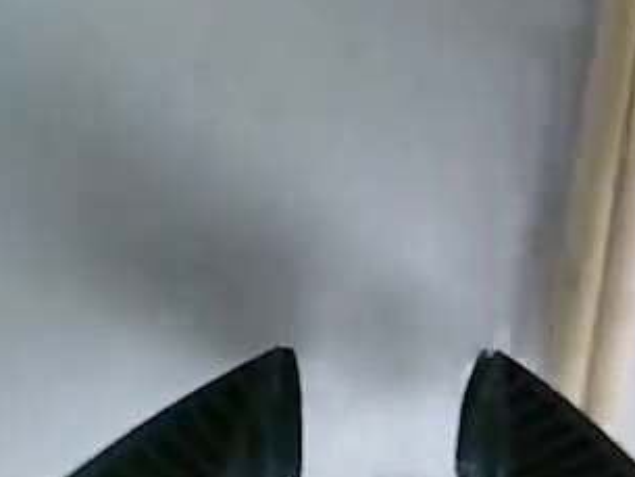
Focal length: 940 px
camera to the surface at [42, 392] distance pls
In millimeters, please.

127 millimeters.

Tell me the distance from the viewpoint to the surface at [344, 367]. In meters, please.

0.13 meters.

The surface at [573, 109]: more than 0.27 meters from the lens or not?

No.

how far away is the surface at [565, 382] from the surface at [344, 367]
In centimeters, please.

3 centimeters.

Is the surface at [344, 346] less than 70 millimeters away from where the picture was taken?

No.

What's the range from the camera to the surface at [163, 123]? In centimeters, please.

12 centimeters.

